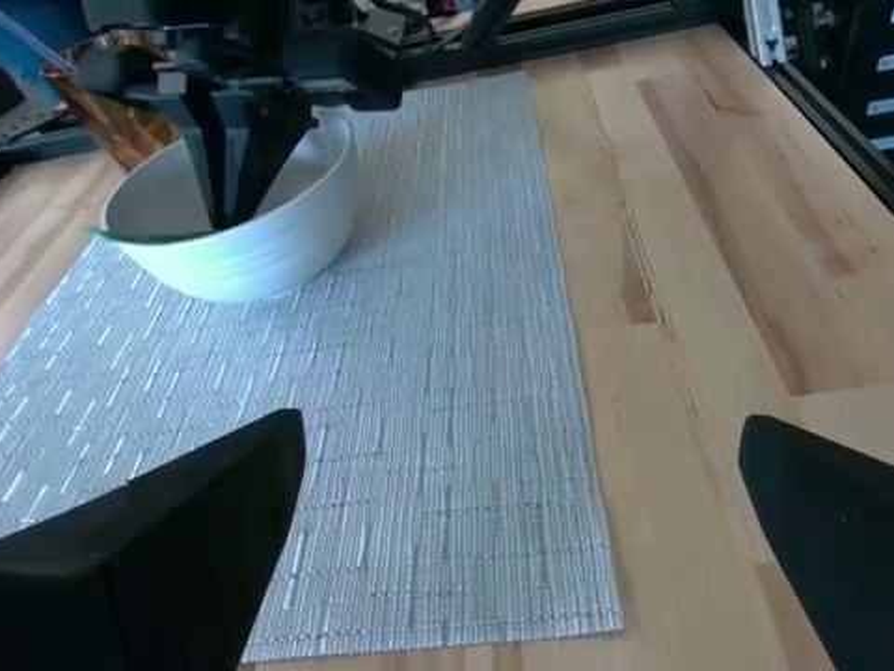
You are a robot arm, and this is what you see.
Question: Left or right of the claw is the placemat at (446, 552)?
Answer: left

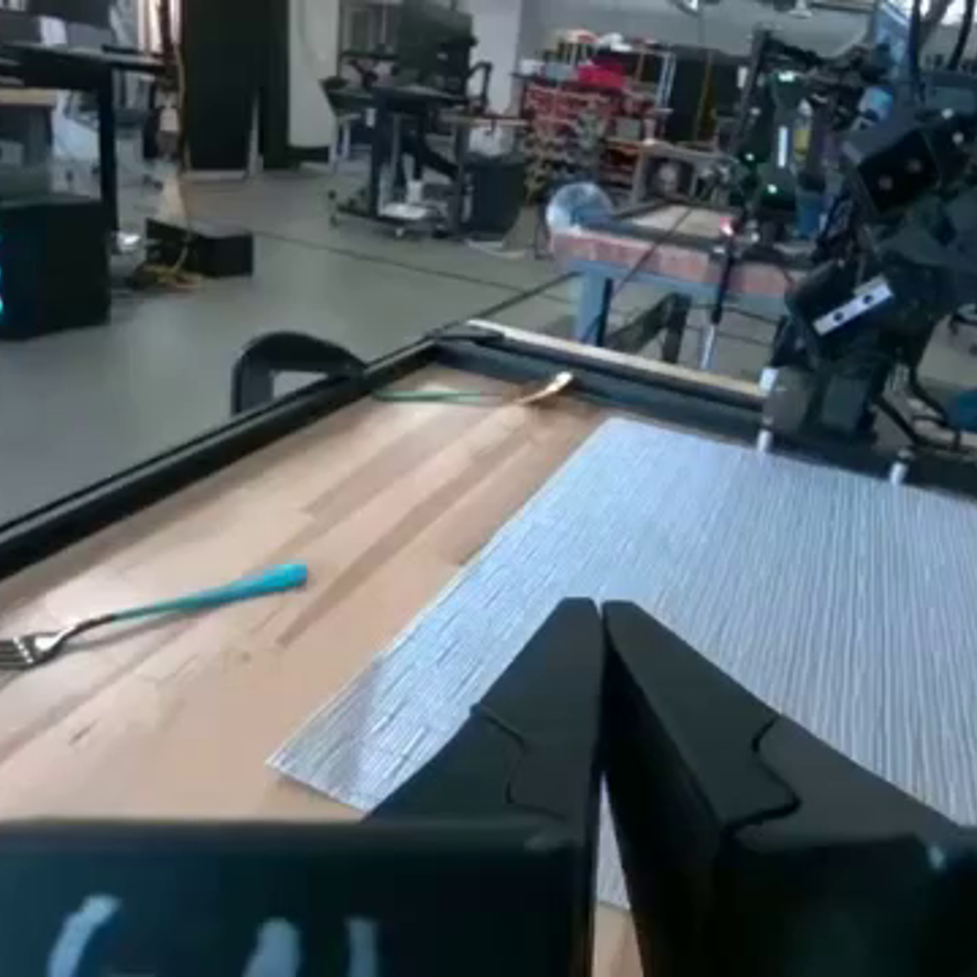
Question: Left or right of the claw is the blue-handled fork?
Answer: left

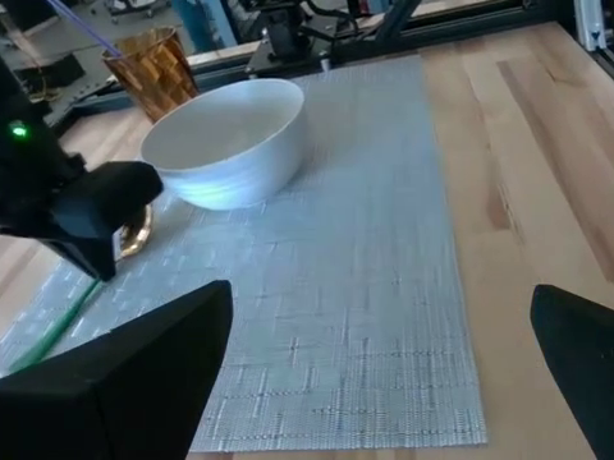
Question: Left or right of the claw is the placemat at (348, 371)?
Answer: left

